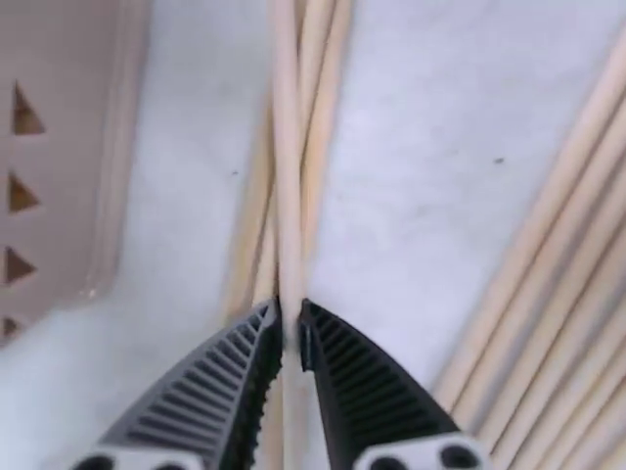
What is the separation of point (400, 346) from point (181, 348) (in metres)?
0.076

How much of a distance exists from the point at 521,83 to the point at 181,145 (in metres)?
0.096

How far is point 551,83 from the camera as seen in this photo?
118mm

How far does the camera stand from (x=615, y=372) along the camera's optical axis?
5.29 inches

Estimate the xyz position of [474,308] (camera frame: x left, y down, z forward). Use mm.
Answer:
(-54, 25, 140)

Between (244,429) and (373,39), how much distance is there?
0.100 meters

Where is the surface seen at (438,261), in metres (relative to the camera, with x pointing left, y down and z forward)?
(-0.042, 0.010, 0.137)

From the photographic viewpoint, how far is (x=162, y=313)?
0.501ft

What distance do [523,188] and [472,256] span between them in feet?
0.079

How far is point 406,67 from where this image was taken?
12.0 centimetres

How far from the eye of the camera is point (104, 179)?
5.29 inches

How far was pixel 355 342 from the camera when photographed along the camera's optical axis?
114mm

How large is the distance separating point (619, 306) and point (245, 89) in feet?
0.409

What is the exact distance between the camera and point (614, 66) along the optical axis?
11.4 centimetres

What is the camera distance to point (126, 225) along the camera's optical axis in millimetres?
142

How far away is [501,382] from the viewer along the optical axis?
14.5 centimetres

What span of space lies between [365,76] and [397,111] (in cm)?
1.3

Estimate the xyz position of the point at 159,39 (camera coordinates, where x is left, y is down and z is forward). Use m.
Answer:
(0.039, -0.052, 0.123)
